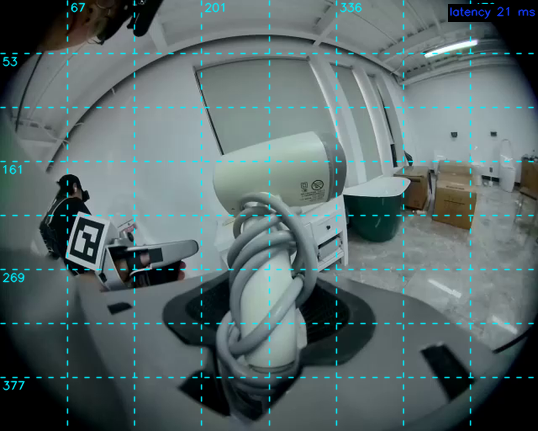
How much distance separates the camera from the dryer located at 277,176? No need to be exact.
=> 11 cm
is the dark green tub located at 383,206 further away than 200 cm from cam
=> No
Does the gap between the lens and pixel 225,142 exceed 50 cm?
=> Yes
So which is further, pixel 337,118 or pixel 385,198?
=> Pixel 337,118
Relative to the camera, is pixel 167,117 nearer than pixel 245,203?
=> No
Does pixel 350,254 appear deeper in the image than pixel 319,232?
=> Yes
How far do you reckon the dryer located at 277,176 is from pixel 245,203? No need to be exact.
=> 4 cm
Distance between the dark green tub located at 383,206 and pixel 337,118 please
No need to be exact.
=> 134 cm
